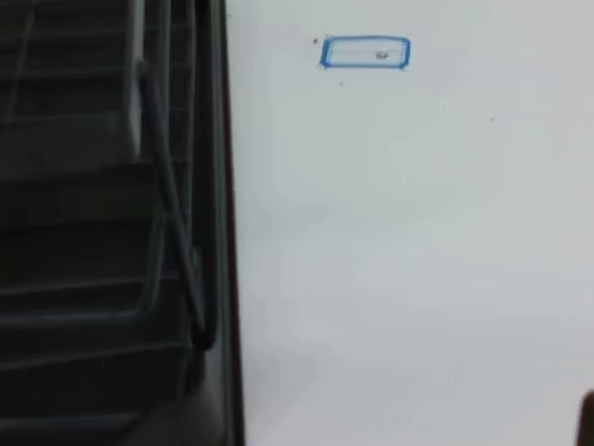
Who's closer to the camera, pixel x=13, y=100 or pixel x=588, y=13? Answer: Pixel x=13, y=100
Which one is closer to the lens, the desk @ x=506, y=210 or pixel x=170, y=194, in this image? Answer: Pixel x=170, y=194
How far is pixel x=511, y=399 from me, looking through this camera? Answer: About 11.7 inches
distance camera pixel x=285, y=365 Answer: About 12.1 inches
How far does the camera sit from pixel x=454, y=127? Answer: About 15.2 inches
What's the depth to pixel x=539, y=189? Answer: About 14.1 inches
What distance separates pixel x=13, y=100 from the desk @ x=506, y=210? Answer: About 7.5 inches
